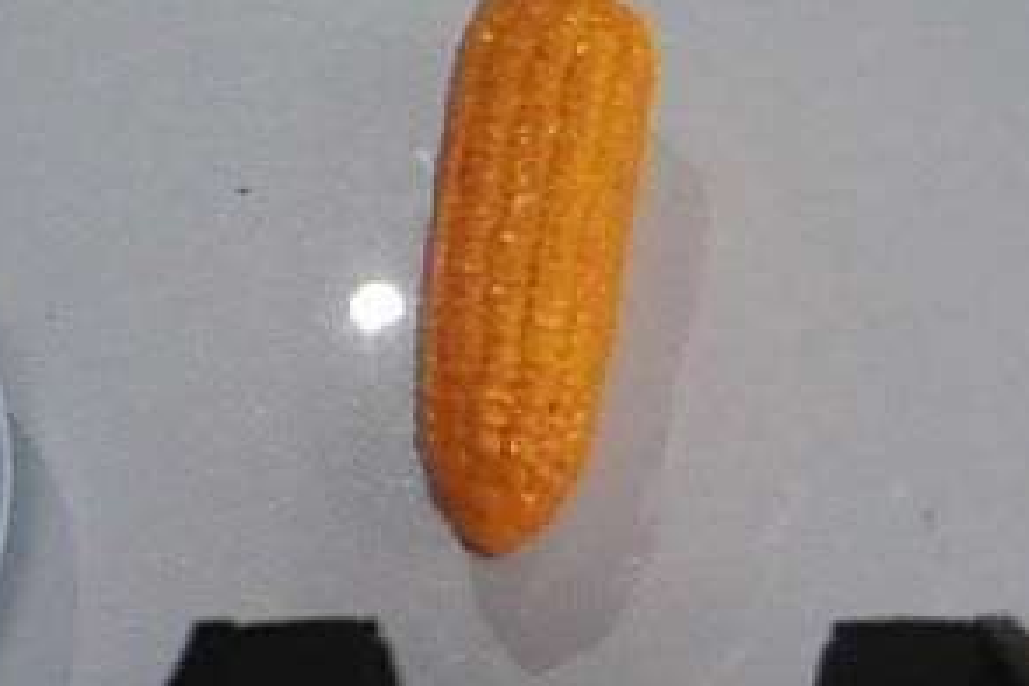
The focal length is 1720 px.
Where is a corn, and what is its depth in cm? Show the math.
Location: (544, 155)
Endpoints: (428, 251), (621, 281)
Size in the image = √((621 − 428)² + (281 − 251)²) = 195 px
True size ≈ 4.2 cm
Depth = focal length × true size / size in the image = 1720 × 4.2 / 195 = 37.0 cm
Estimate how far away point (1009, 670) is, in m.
0.11
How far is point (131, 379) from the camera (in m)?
0.40
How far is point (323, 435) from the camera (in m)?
0.39
